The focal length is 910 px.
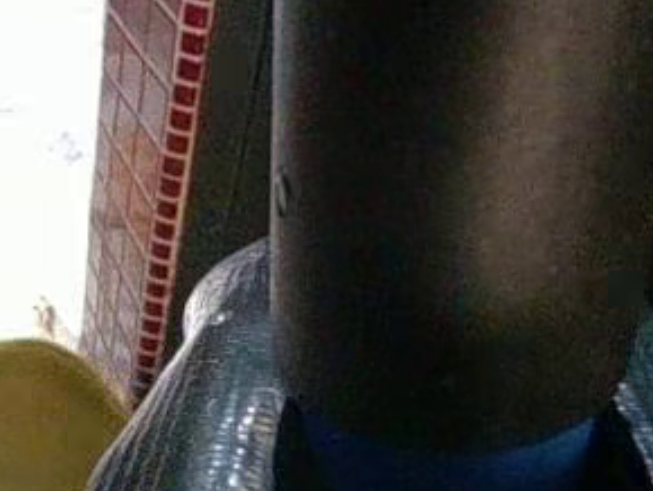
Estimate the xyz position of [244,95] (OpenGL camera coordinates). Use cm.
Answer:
(-5.7, 10.4, -63.2)

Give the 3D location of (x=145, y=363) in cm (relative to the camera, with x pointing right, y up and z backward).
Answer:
(-15.6, -10.1, -78.6)

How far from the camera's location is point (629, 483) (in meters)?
0.06

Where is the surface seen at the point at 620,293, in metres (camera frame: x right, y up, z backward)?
(0.019, -0.003, -0.059)

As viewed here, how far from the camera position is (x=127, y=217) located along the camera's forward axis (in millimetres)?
762

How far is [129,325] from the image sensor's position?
79.2cm

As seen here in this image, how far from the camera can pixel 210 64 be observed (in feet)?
1.99

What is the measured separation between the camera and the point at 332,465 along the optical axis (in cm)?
6.3

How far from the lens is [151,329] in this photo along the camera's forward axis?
0.76m

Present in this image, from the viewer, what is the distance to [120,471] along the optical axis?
0.06 metres

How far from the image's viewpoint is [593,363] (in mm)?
60

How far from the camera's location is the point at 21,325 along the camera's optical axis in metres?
1.23
